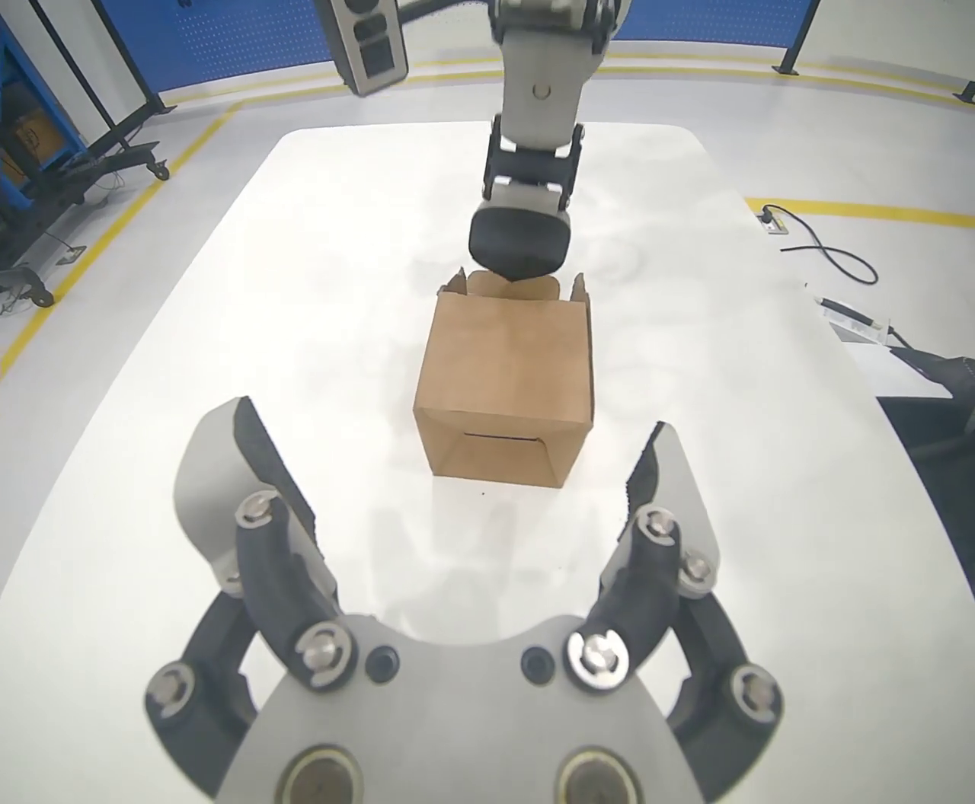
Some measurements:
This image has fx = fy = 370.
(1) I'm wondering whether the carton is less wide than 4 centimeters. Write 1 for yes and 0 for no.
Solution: 0
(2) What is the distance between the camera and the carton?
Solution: approximately 17.0 centimeters
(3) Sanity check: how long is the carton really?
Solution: approximately 12.3 centimeters
